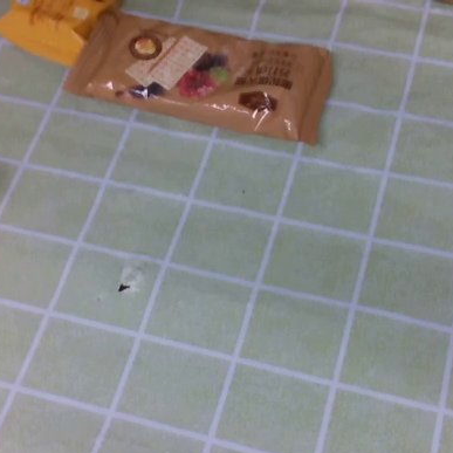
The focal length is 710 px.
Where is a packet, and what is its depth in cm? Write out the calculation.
Location: (224, 81)
Opposite edges: (80, 55), (327, 98)
Apparent span = sqrt((327 - 80)^2 + (98 - 55)^2) = 251 px
Real span: about 14.1 cm
Distance from the camera = focal length * real span / apparent span = 710 * 14.1 / 251 = 39.9 cm
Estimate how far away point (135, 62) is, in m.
0.40
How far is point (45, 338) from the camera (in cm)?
34.4
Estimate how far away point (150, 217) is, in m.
0.37
